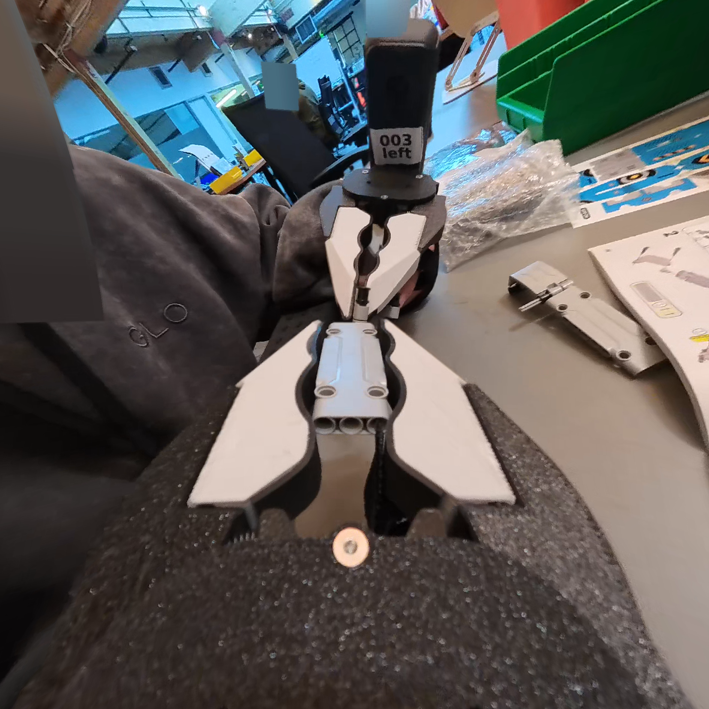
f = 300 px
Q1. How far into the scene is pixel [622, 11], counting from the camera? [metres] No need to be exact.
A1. Estimated at 0.40 metres.

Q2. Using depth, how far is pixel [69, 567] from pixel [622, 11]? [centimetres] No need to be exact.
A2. I get 86 centimetres.

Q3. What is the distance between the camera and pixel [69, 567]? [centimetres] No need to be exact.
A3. About 22 centimetres from the camera.

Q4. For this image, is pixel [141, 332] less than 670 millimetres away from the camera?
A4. yes

